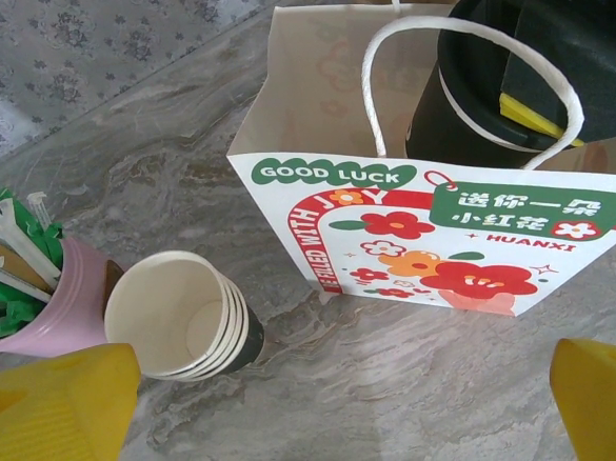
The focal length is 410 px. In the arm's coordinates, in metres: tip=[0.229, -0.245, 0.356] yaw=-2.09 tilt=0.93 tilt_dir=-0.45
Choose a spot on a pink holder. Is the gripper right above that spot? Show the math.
Pink holder: at (67, 326)
Where the gripper would land: (374, 408)
Offset right in the image ~ -0.240 m
Offset up in the image ~ 0.055 m
Image right, in the arm's axes = (cos(yaw), sin(yaw)) = (cos(-2.09), sin(-2.09)) = (-0.496, -0.868)
Image up, in the arm's axes = (-sin(yaw), cos(yaw)) = (0.868, -0.496)
Move = offset right * image right + offset up * image up = -0.240 * (-0.496, -0.868) + 0.055 * (0.868, -0.496) = (0.167, 0.181) m
Goal = tip + move = (0.229, -0.245) + (0.167, 0.181) = (0.396, -0.064) m
Distance to move = sqrt(0.167**2 + 0.181**2) = 0.246 m
Lined up (within 0.02 m)? 0.246 >= 0.02, so no
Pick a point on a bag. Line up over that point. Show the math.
Bag: at (395, 226)
Where the gripper would land: (374, 408)
Offset right in the image ~ 0.021 m
Offset up in the image ~ 0.100 m
Image right, in the arm's axes = (cos(yaw), sin(yaw)) = (cos(-2.09), sin(-2.09)) = (-0.496, -0.868)
Image up, in the arm's axes = (-sin(yaw), cos(yaw)) = (0.868, -0.496)
Move = offset right * image right + offset up * image up = 0.021 * (-0.496, -0.868) + 0.100 * (0.868, -0.496) = (0.076, -0.068) m
Goal = tip + move = (0.229, -0.245) + (0.076, -0.068) = (0.305, -0.313) m
Distance to move = sqrt(0.076**2 + (-0.068)**2) = 0.102 m
Lined up before the move (within 0.02 m)? 0.102 >= 0.02, so no
